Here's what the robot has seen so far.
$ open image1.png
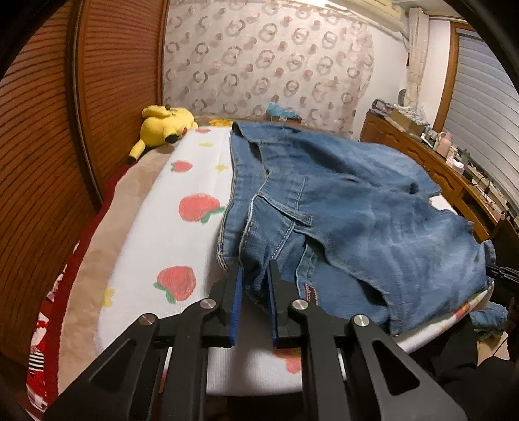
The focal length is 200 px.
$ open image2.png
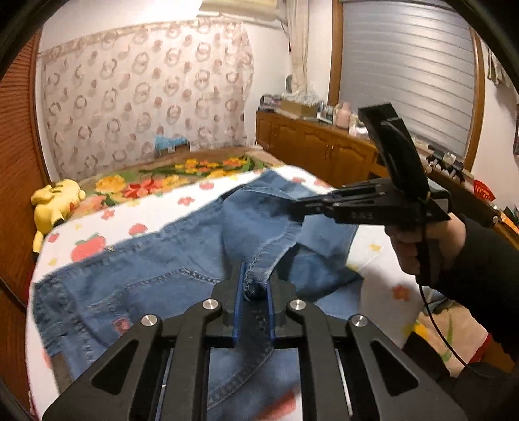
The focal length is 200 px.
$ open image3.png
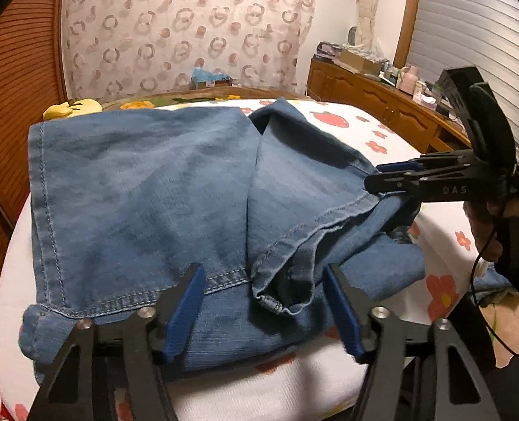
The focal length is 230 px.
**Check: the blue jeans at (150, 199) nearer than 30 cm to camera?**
Yep

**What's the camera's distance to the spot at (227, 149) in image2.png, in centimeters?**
145.9 cm

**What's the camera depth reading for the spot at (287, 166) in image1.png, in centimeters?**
28.0 cm

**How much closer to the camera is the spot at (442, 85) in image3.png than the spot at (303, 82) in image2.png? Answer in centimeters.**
62.2 cm

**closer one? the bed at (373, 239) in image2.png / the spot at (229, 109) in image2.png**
The bed at (373, 239) in image2.png

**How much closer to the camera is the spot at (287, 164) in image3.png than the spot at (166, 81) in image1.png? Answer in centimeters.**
129.1 cm

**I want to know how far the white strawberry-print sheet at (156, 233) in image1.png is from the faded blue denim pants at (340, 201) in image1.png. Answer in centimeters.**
20.7 cm

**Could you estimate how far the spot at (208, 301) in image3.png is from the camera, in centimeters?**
11.3 cm

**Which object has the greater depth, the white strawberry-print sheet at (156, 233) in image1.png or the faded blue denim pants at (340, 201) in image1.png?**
The faded blue denim pants

